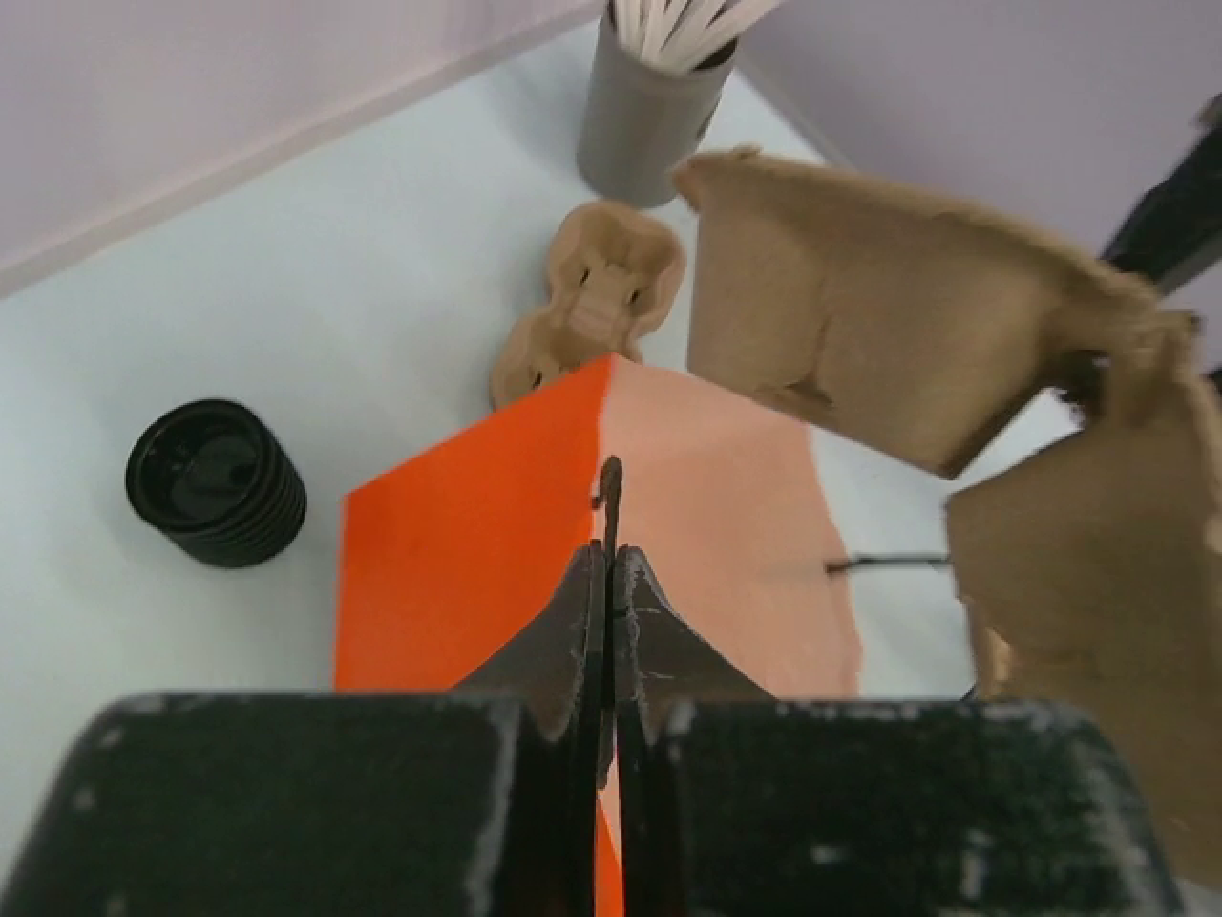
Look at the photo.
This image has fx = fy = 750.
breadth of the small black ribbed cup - 11.1 centimeters
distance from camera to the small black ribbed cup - 47.3 centimeters
